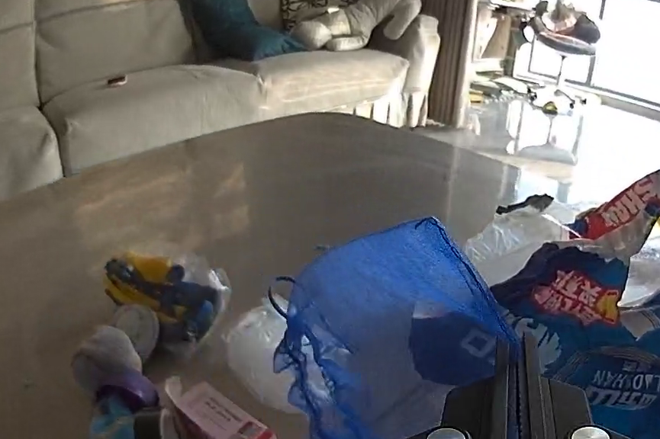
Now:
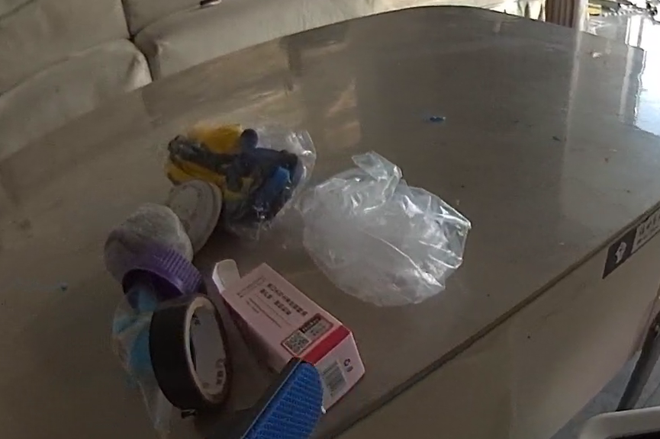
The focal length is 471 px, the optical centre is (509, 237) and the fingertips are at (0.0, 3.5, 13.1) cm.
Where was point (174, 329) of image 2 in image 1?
[152, 432]
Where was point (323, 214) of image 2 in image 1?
[242, 343]
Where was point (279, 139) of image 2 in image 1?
[202, 275]
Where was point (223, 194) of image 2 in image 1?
[160, 318]
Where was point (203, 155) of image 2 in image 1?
[137, 279]
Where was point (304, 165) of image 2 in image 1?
[222, 298]
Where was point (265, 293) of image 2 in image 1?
[209, 404]
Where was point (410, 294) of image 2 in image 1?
[313, 406]
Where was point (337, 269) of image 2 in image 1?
[256, 385]
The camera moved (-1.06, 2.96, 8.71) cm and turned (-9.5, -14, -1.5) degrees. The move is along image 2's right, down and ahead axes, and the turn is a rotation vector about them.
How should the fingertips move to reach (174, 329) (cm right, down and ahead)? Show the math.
In image 1: (152, 432)
Lens distortion: too large to triangulate
Estimated depth: about 14.5 cm
Right of the camera: about -12.9 cm
Down from the camera: about 3.5 cm
From the fingertips = (right, down, depth) - fingertips = (-12.9, 3.5, 14.5) - (0.0, 3.5, 13.1) = (-12.9, 0.0, 1.4) cm
Between the fingers? no
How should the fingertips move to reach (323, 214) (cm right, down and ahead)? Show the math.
In image 1: (242, 343)
Lens distortion: too large to triangulate
Estimated depth: about 21.7 cm
Right of the camera: about -9.1 cm
Down from the camera: about -1.1 cm
From the fingertips = (right, down, depth) - fingertips = (-9.1, -1.1, 21.7) - (0.0, 3.5, 13.1) = (-9.1, -4.6, 8.6) cm
Between the fingers? no
